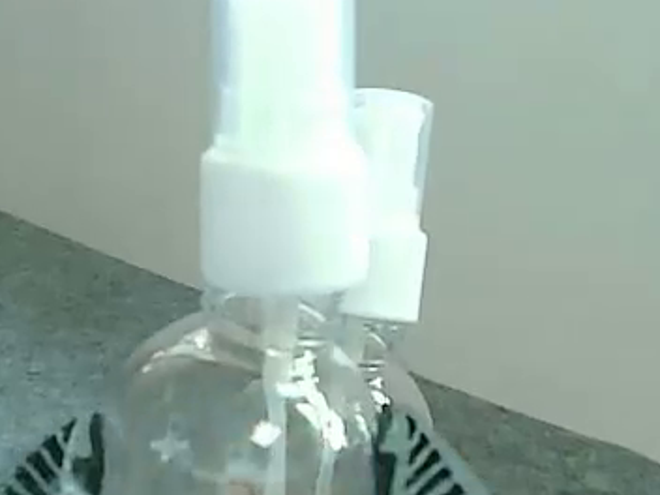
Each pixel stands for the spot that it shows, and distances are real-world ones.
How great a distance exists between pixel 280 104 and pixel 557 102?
0.827 ft

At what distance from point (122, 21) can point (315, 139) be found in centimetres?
33.5

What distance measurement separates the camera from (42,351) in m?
0.33

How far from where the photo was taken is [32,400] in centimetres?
30.0

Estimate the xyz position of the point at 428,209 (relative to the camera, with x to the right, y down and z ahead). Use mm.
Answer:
(42, -16, 370)

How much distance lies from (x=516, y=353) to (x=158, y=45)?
8.69 inches

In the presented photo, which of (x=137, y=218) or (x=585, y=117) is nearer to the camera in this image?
(x=585, y=117)

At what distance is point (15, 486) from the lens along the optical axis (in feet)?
0.32

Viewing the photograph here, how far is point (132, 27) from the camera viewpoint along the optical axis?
413 millimetres

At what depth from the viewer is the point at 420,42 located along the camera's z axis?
0.36m

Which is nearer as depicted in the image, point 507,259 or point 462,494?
point 462,494

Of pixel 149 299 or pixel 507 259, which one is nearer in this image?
pixel 507 259

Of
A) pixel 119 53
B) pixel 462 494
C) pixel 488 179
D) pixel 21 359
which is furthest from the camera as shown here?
pixel 119 53

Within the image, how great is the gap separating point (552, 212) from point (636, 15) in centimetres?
7.8

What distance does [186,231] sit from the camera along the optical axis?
425 mm

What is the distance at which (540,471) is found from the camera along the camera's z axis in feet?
1.08

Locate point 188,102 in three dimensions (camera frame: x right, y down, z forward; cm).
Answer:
(-6.9, -7.1, 40.9)

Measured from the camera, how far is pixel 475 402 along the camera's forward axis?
1.218 ft

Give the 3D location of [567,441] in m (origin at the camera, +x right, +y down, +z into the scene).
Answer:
(0.096, 0.080, 0.356)

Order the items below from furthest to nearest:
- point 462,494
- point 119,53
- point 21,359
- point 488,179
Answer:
point 119,53 > point 488,179 > point 21,359 > point 462,494

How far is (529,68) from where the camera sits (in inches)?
13.44

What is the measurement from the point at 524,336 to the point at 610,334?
0.110ft

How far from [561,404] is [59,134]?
0.29 m
